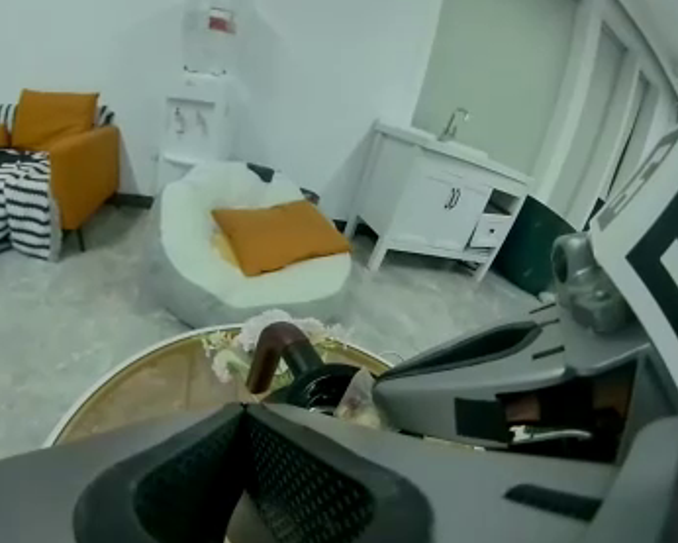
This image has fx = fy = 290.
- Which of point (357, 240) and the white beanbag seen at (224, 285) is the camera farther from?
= point (357, 240)
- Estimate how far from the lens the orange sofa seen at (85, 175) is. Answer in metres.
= 0.96
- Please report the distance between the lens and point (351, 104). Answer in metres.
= 1.65
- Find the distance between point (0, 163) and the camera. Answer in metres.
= 0.74
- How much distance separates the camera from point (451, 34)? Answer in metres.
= 1.72
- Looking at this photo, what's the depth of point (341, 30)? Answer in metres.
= 1.40
